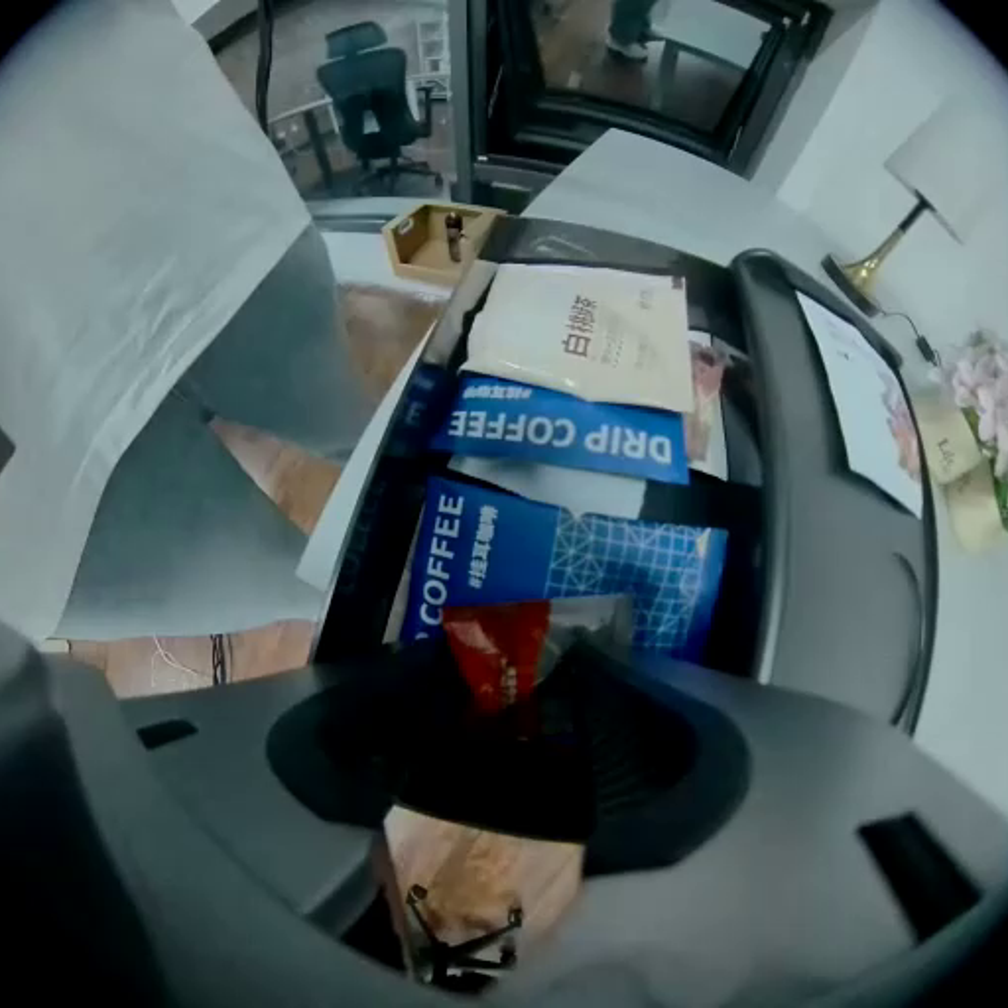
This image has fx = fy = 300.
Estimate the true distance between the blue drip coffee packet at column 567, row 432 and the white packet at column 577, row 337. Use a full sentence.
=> Between the blue drip coffee packet at column 567, row 432 and the white packet at column 577, row 337, the distance is 4.5 centimetres.
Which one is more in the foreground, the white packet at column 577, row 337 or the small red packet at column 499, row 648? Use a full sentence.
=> Comparing how far the white packet at column 577, row 337 and the small red packet at column 499, row 648 are from the camera, the nearer is the small red packet.
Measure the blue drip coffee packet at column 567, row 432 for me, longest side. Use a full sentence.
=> The length of the blue drip coffee packet at column 567, row 432 is about 9.5 centimetres.
